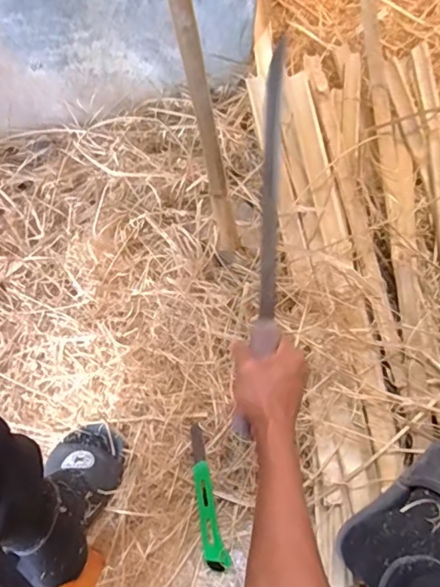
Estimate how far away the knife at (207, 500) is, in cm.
67.3
